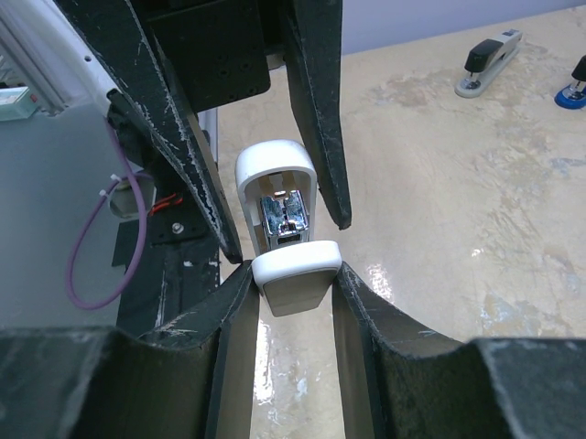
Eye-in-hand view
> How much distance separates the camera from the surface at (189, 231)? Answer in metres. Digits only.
0.430
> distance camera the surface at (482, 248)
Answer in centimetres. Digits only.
37.5
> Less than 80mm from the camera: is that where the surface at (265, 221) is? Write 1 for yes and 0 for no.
0
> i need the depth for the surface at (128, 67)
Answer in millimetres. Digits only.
106
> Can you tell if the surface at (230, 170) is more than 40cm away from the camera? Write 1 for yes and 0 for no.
1
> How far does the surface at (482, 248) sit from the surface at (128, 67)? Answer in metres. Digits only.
0.369
